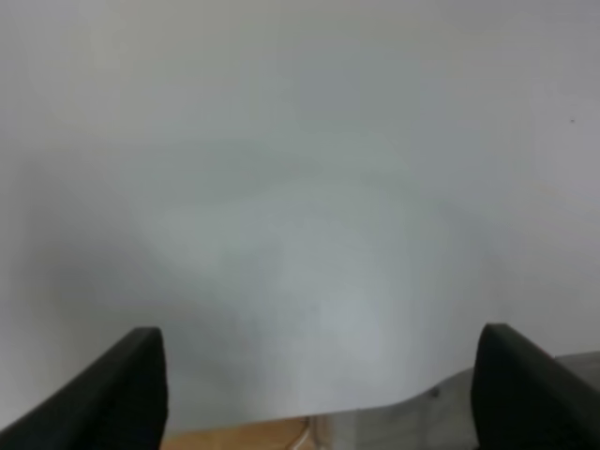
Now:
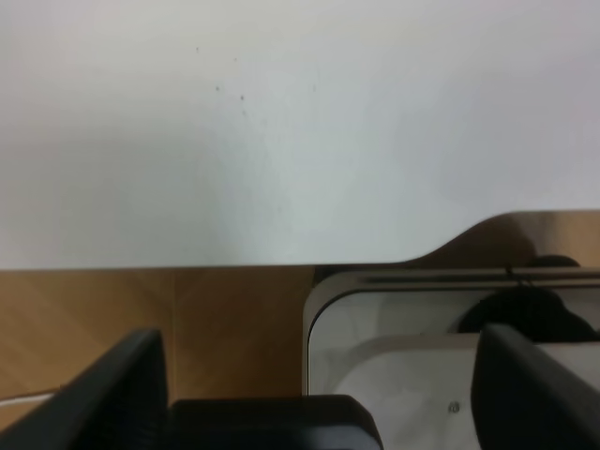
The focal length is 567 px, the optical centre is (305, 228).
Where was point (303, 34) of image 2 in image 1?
[304, 391]
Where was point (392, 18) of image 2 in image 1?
[393, 370]
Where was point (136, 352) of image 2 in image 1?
on the gripper
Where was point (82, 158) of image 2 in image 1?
out of view
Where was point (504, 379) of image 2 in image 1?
on the gripper
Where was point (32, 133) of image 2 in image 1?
out of view
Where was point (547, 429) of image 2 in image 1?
on the gripper
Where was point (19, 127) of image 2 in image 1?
out of view
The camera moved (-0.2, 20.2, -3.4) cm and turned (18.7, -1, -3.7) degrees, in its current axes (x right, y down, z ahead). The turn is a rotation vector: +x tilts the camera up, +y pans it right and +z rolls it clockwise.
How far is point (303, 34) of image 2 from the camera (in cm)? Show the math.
Match in image 1: (304, 391)
Lens distortion: small
With the camera's turn undone = (304, 391) rotated by (-18.7, 1, 3.7) degrees = (296, 621)
Parallax in y = 621 - 34 = 587 px
Pixels from centre = 621 - 228 = 393 px
Depth = (focal length * move down - pixels from centre * move ahead) / parallax = (567 * 20.2 - 393 * (-3.4)) / 587 = (11453.4 - (-1336.2)) / 587 = 12789.6 / 587 = 21.8 cm
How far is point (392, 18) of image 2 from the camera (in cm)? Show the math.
Match in image 1: (393, 370)
Lens distortion: small
With the camera's turn undone = (393, 370) rotated by (-18.7, 1, 3.7) degrees = (400, 601)
Parallax in y = 601 - 18 = 583 px
Pixels from centre = 601 - 228 = 373 px
Depth = (focal length * move down - pixels from centre * move ahead) / parallax = (567 * 20.2 - 373 * (-3.4)) / 583 = (11453.4 - (-1268.2)) / 583 = 12721.6 / 583 = 21.8 cm
